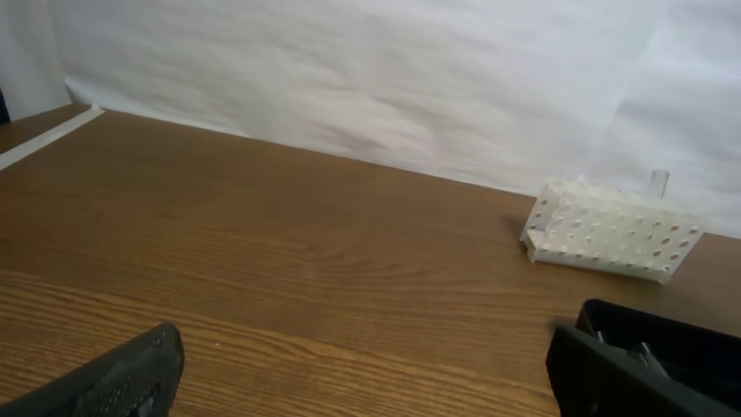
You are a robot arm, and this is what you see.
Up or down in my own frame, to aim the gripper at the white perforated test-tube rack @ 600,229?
down
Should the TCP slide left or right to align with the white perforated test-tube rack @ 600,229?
right
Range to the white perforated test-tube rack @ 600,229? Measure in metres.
roughly 0.441 m
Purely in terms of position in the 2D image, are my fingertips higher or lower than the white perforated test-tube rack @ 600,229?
lower
